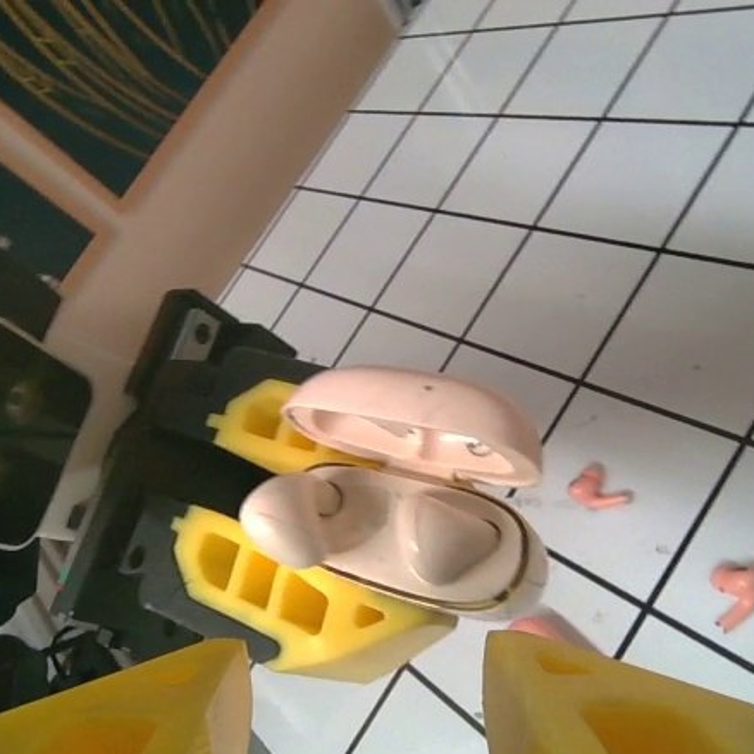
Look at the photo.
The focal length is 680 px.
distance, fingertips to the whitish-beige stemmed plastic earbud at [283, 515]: 3.7 cm.
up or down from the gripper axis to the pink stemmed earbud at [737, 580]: Down.
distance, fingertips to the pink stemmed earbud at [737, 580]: 28.7 cm.
